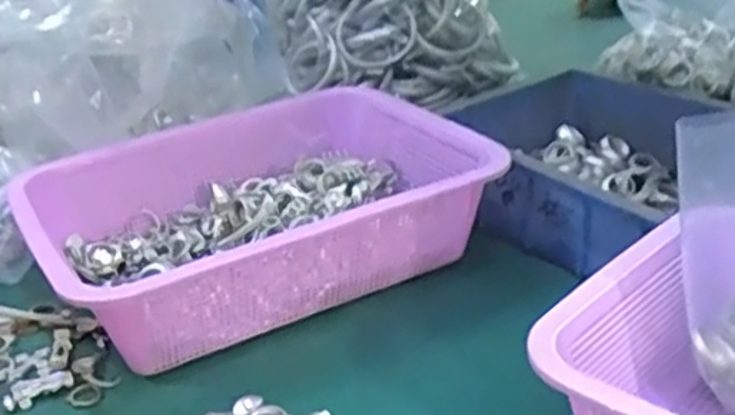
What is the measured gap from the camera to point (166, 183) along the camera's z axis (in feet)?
2.22

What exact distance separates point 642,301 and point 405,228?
16.4 centimetres

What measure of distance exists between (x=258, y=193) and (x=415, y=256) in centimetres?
13.4

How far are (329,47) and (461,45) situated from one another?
0.390ft

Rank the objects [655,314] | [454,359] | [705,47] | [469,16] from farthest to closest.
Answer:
[469,16], [705,47], [454,359], [655,314]

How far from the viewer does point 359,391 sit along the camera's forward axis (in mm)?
475

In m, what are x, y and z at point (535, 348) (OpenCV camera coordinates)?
(0.076, 0.064, 0.387)

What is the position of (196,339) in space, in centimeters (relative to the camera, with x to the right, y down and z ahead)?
(-10.5, 8.1, 50.6)

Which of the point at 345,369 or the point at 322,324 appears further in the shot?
the point at 322,324

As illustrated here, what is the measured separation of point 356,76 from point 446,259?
0.25 meters

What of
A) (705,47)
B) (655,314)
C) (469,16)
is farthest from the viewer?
(469,16)

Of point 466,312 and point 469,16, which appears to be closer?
point 466,312

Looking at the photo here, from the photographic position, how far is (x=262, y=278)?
521 mm

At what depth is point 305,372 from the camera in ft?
1.59

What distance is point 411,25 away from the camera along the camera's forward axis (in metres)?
0.76

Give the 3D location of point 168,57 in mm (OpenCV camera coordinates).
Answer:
(-162, -122, 679)

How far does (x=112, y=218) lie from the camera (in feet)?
2.21

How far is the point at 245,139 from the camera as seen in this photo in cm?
69.3

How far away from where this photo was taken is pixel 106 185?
63.5 centimetres

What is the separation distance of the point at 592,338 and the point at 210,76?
58.4 cm

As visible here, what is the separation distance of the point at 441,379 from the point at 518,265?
13.0 centimetres

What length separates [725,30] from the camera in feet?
2.22

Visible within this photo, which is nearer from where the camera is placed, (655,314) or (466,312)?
(655,314)
